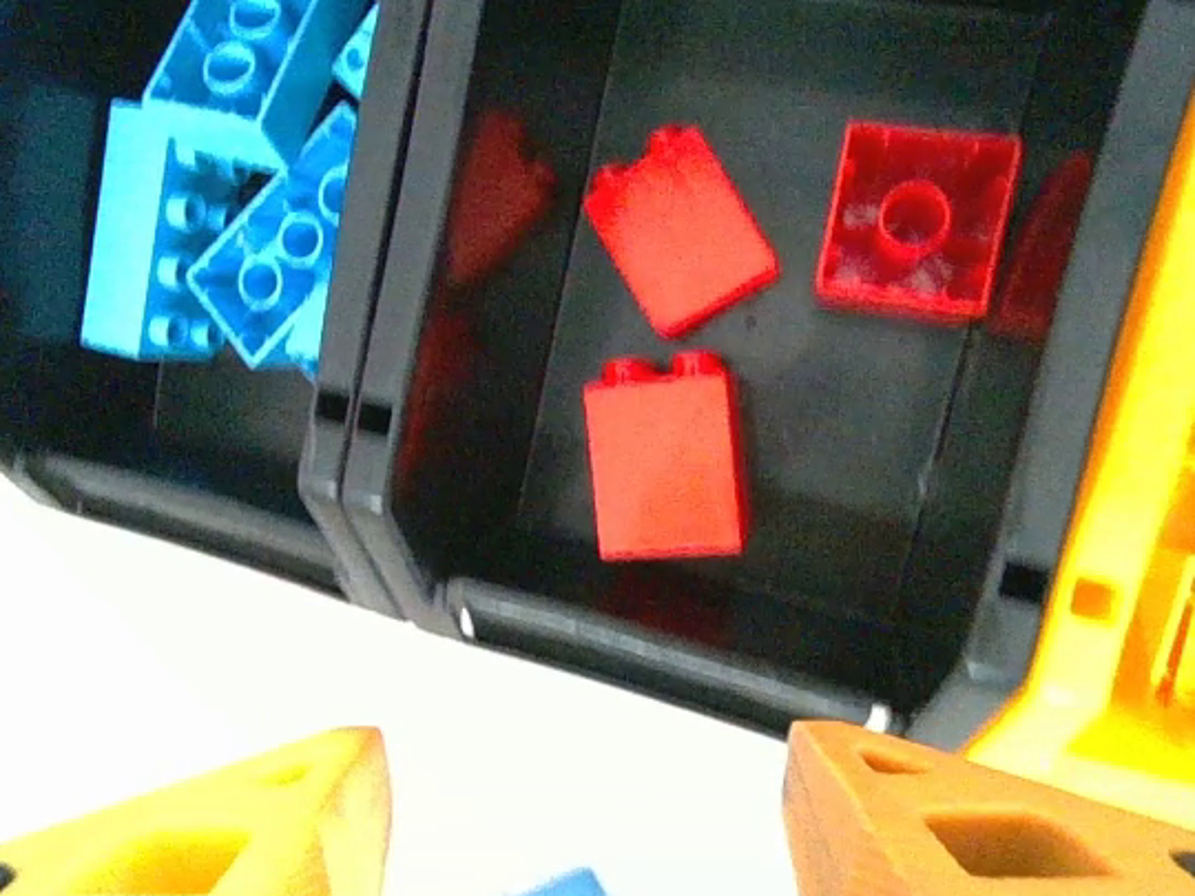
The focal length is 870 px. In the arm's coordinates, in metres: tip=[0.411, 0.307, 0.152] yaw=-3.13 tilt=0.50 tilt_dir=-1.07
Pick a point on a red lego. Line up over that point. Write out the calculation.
Red lego: at (671, 220)
Where the gripper would land: (708, 579)
Gap right in the picture: about -0.006 m
Gap up in the picture: about 0.085 m
Picture right, in the arm's axes = (cos(yaw), sin(yaw)) = (cos(-3.13), sin(-3.13)) = (-1.000, -0.012)
Picture up, in the arm's axes = (-sin(yaw), cos(yaw)) = (0.012, -1.000)
Move = gap right * picture right + gap up * picture up = -0.006 * (-1.000, -0.012) + 0.085 * (0.012, -1.000) = (0.007, -0.085) m
Target = tip + move = (0.411, 0.307) + (0.007, -0.085) = (0.418, 0.222) m
Distance to move = sqrt(0.007^2 + (-0.085)^2) = 0.085 m
Already lined up (within 0.02 m)? 0.085 >= 0.02, so no
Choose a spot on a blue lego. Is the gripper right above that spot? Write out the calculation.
Blue lego: at (242, 76)
Where the gripper would land: (708, 579)
Gap right in the picture: about -0.110 m
Gap up in the picture: about 0.125 m
Picture right, in the arm's axes = (cos(yaw), sin(yaw)) = (cos(-3.13), sin(-3.13)) = (-1.000, -0.012)
Picture up, in the arm's axes = (-sin(yaw), cos(yaw)) = (0.012, -1.000)
Move = gap right * picture right + gap up * picture up = -0.110 * (-1.000, -0.012) + 0.125 * (0.012, -1.000) = (0.112, -0.124) m
Target = tip + move = (0.411, 0.307) + (0.112, -0.124) = (0.523, 0.183) m
Distance to move = sqrt(0.112^2 + (-0.124)^2) = 0.167 m
Lined up (within 0.02 m)? 0.167 >= 0.02, so no
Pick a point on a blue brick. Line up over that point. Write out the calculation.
Blue brick: at (169, 200)
Where the gripper would land: (708, 579)
Gap right in the picture: about -0.135 m
Gap up in the picture: about 0.098 m
Picture right, in the arm's axes = (cos(yaw), sin(yaw)) = (cos(-3.13), sin(-3.13)) = (-1.000, -0.012)
Picture up, in the arm's axes = (-sin(yaw), cos(yaw)) = (0.012, -1.000)
Move = gap right * picture right + gap up * picture up = -0.135 * (-1.000, -0.012) + 0.098 * (0.012, -1.000) = (0.136, -0.096) m
Target = tip + move = (0.411, 0.307) + (0.136, -0.096) = (0.547, 0.211) m
Distance to move = sqrt(0.136^2 + (-0.096)^2) = 0.166 m
Already lined up (within 0.02 m)? 0.166 >= 0.02, so no
